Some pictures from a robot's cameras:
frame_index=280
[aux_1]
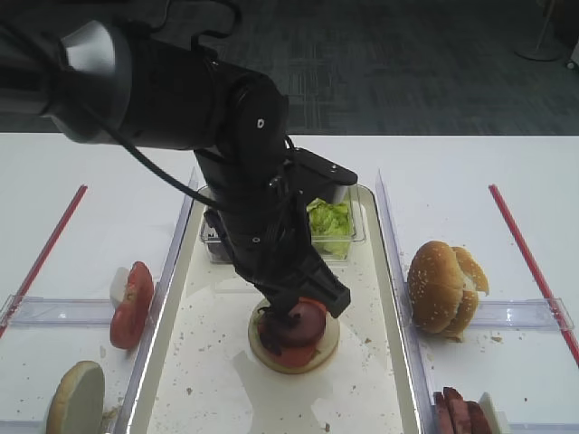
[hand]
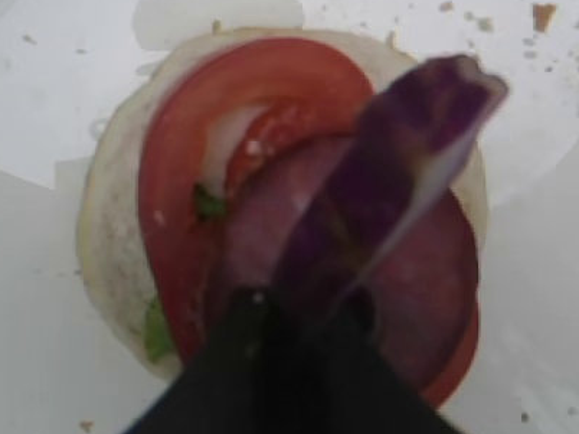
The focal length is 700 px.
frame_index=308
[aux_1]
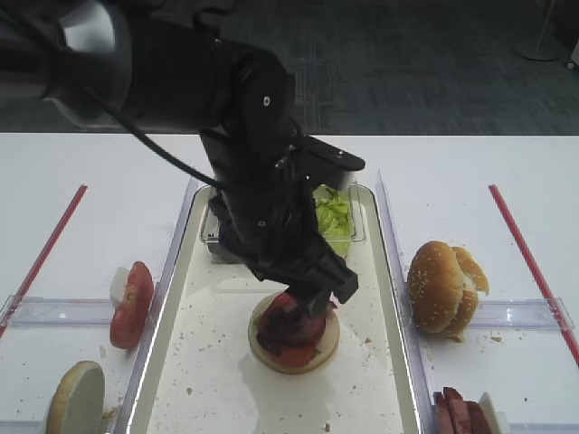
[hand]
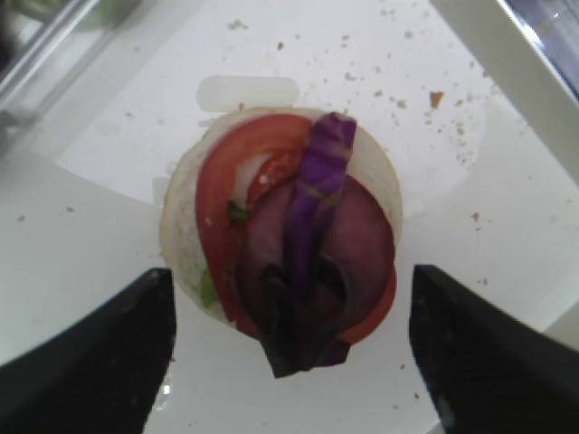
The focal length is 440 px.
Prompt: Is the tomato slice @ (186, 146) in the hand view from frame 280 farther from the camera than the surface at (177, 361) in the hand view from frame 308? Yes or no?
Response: no

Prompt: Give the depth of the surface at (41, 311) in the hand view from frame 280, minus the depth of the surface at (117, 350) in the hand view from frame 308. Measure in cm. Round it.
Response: 9 centimeters

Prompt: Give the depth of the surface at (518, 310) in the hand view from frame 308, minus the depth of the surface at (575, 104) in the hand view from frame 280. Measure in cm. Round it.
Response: 3 centimeters

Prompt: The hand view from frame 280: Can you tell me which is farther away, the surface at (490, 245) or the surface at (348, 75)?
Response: the surface at (490, 245)

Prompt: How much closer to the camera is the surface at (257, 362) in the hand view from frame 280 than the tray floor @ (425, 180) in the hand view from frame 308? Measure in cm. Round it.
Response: 9 centimeters

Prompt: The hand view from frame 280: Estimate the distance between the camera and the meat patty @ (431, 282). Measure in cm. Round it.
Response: 14 centimeters

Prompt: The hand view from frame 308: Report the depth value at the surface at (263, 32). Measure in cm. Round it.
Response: 17 centimeters

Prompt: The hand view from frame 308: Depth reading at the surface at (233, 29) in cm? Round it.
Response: 17 centimeters

